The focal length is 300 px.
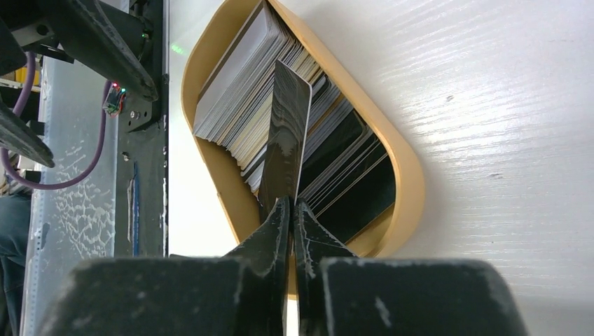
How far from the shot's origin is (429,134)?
0.508 ft

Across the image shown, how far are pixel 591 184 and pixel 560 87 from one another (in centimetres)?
4.1

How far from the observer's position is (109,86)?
1.284 ft

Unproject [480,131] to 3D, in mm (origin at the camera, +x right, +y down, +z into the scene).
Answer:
(86, -17, 140)

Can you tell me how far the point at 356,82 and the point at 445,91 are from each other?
2.04 inches

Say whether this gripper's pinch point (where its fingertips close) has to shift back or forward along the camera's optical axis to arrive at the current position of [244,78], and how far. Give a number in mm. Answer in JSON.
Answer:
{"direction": "forward", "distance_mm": 26}

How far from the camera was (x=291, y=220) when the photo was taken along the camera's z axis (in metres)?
0.114

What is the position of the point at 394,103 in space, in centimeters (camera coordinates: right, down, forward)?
(5.5, -3.6, 16.8)

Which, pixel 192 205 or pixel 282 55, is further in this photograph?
pixel 192 205

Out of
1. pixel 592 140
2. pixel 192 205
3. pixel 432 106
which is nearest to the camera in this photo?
pixel 592 140

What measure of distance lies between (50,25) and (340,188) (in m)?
0.178

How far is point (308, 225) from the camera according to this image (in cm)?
10.5

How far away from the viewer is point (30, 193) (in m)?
0.686

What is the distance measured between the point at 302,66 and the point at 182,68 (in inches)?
7.70

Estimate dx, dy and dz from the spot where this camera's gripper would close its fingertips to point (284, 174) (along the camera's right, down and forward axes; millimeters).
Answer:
(-4, -14, 3)

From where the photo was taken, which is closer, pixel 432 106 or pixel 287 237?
pixel 287 237

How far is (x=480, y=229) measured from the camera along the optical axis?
13.7 cm

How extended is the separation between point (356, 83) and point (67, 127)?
58.2 cm

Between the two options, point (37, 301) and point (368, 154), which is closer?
point (368, 154)

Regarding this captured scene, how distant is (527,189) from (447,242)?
1.61 inches

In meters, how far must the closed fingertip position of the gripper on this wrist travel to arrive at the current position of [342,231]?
0.035

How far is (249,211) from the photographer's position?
19.1 cm

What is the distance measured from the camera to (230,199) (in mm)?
188

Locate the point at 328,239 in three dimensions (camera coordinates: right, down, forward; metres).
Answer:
(0.010, 0.022, 0.092)

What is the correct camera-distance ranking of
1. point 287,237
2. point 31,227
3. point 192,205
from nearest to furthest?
point 287,237
point 192,205
point 31,227

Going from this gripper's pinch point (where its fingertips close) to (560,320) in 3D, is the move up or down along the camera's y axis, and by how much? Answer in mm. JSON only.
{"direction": "down", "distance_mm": 42}

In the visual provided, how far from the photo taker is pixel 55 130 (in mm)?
590
